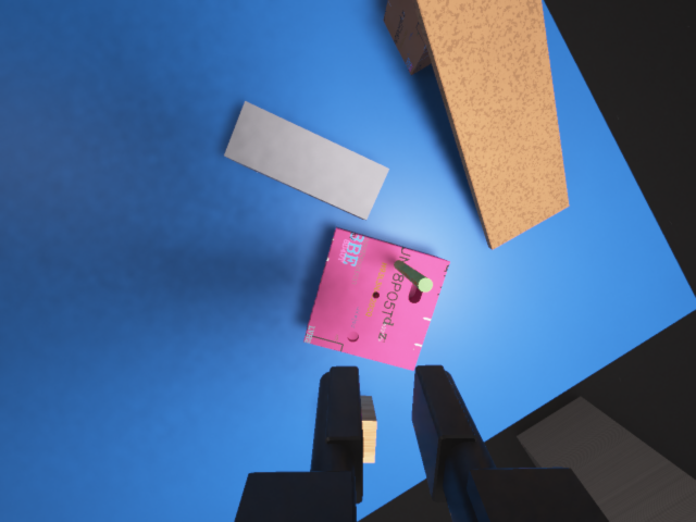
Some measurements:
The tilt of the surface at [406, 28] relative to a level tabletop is 90 degrees.
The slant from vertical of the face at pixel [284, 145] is 90 degrees.
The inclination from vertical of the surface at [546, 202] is 69 degrees.
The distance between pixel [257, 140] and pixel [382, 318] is 13 cm.
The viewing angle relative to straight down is 8 degrees.
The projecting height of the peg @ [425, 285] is 6 cm.
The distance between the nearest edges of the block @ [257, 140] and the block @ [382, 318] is 1 cm.
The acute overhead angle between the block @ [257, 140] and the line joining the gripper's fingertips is 24 degrees.
